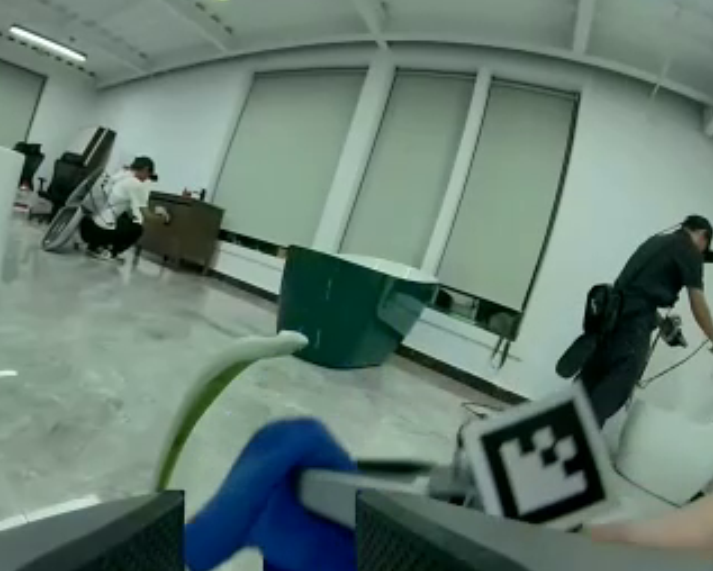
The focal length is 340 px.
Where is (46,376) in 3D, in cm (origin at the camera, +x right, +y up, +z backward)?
(-71.8, -19.6, -56.7)

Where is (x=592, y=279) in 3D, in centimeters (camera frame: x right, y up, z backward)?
(174.3, 8.3, -238.9)

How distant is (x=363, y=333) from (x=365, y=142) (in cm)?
220.7

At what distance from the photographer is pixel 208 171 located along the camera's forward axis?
3.758 metres

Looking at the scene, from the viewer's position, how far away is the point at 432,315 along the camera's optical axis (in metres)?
2.702

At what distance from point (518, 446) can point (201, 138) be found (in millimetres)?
4625

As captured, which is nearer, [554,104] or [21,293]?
[21,293]

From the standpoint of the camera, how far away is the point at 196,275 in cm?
326.6

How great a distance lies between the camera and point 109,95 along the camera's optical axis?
4839mm

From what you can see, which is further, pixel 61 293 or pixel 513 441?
pixel 61 293

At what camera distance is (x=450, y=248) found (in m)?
2.882

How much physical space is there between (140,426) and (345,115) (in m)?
3.450

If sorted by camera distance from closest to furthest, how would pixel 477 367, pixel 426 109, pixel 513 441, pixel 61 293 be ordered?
pixel 513 441
pixel 61 293
pixel 477 367
pixel 426 109

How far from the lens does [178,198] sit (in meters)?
3.090

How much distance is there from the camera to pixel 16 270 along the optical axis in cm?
119.3

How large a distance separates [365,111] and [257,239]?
168.2 centimetres

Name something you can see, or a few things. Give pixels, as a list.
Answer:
- toilet brush (187, 423)

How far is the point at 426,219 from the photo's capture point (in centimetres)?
299.7
